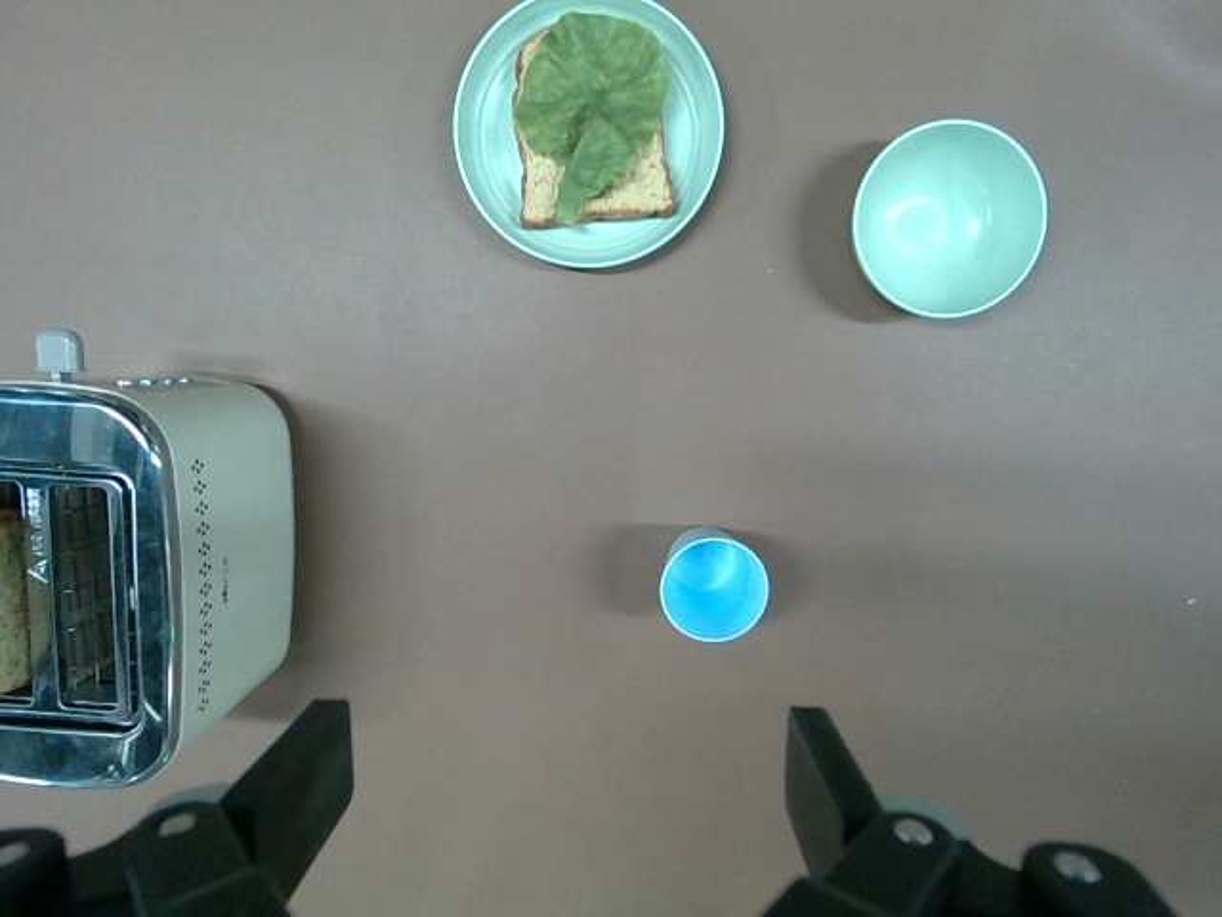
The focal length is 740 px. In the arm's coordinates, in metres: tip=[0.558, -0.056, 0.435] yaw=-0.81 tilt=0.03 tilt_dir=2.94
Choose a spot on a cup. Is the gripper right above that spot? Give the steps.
Cup: pixel (715, 581)
Spot straight below the gripper: (617, 487)
Gap right in the picture ≈ 0.077 m
Gap up in the picture ≈ -0.075 m
Picture right, in the arm's axes = (cos(yaw), sin(yaw)) = (cos(-0.81), sin(-0.81)) = (0.689, -0.724)
Picture up, in the arm's axes = (-sin(yaw), cos(yaw)) = (0.724, 0.689)
Move = gap right × picture right + gap up × picture up = 0.077 × (0.689, -0.724) + (-0.075) × (0.724, 0.689) = (-0.001, -0.107) m
New position = tip + move = (0.558, -0.056) + (-0.001, -0.107) = (0.557, -0.163) m
Length of the move = √((-0.001)² + (-0.107)²) = 0.107 m
Lined up (within 0.02 m)? 0.107 ≥ 0.02, so no
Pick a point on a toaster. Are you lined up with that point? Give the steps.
Toaster: pixel (146, 488)
Spot straight below the gripper: (617, 487)
Gap right in the picture ≈ -0.274 m
Gap up in the picture ≈ 0.027 m
Picture right, in the arm's axes = (cos(yaw), sin(yaw)) = (cos(-0.81), sin(-0.81)) = (0.689, -0.724)
Picture up, in the arm's axes = (-sin(yaw), cos(yaw)) = (0.724, 0.689)
Move = gap right × picture right + gap up × picture up = -0.274 × (0.689, -0.724) + 0.027 × (0.724, 0.689) = (-0.169, 0.217) m
New position = tip + move = (0.558, -0.056) + (-0.169, 0.217) = (0.389, 0.161) m
Length of the move = √((-0.169)² + 0.217²) = 0.275 m
Lined up (within 0.02 m)? 0.275 ≥ 0.02, so no
